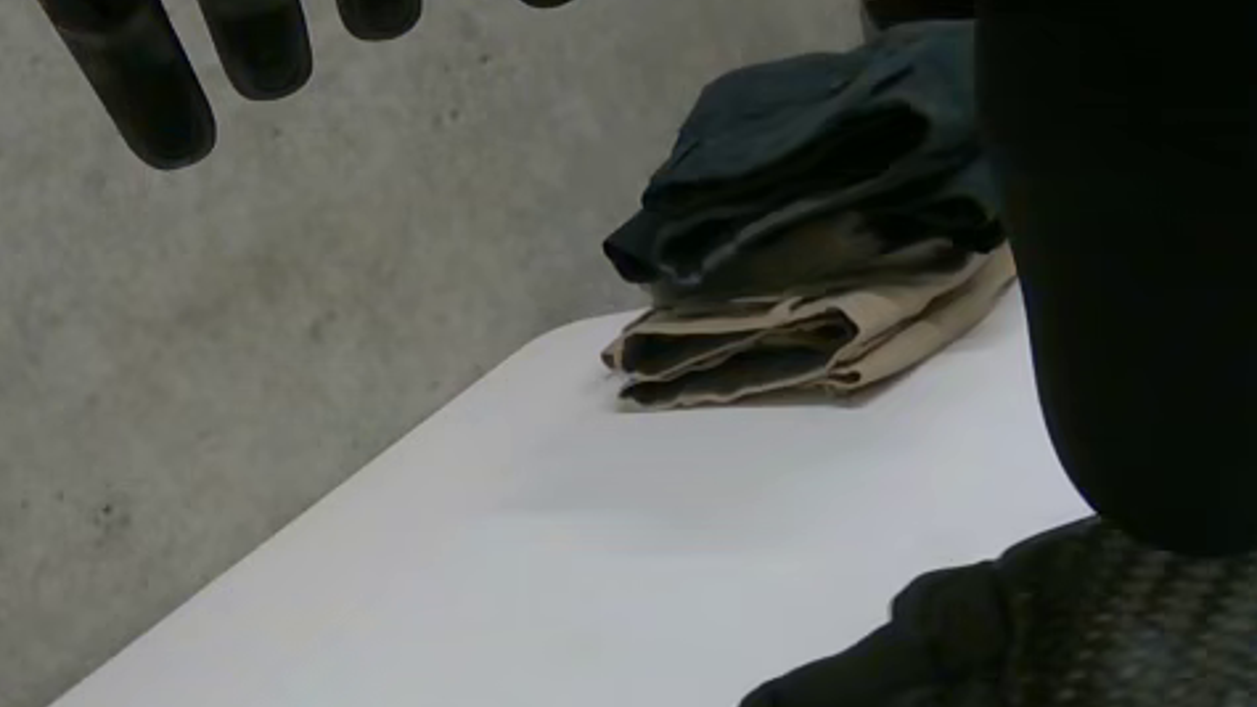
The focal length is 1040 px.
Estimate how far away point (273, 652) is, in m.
0.535
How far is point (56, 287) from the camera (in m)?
0.625
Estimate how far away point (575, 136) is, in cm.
103.4
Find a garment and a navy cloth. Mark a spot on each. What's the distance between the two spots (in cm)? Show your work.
Garment: pixel (832, 342), depth ~ 54.5 cm
Navy cloth: pixel (864, 131), depth ~ 50.4 cm
Gap in the image plane ~ 10.1 cm
Depth gap = 54.5 - 50.4 = 4.1 cm
Straight-line distance = sqrt(gap in the image plane**2 + depth gap**2) = sqrt(10.1**2 + 4.1**2) = 10.9 cm
